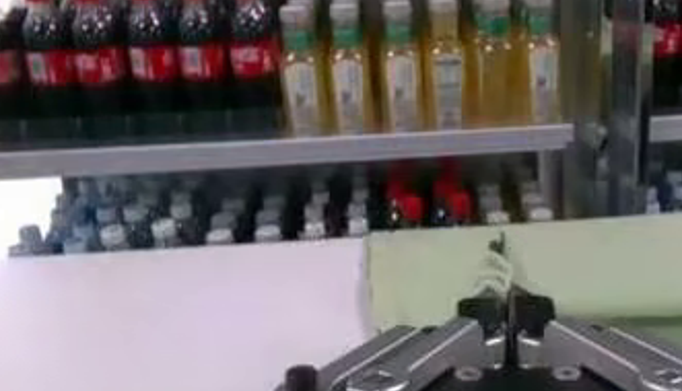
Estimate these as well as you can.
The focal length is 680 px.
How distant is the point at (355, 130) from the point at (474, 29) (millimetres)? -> 237 mm
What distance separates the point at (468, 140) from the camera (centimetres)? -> 99.5 cm
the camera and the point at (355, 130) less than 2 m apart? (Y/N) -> Y
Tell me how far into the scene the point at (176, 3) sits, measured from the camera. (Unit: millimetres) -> 1008 mm
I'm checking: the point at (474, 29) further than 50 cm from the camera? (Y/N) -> Y
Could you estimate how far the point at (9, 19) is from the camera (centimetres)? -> 102.7 cm
